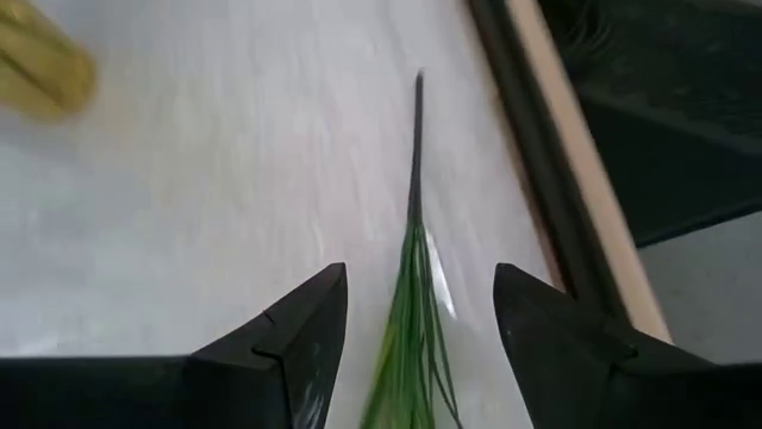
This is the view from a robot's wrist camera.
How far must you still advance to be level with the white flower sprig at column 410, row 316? 85 mm
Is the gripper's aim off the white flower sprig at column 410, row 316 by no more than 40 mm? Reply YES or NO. NO
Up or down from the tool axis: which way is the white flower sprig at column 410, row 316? down
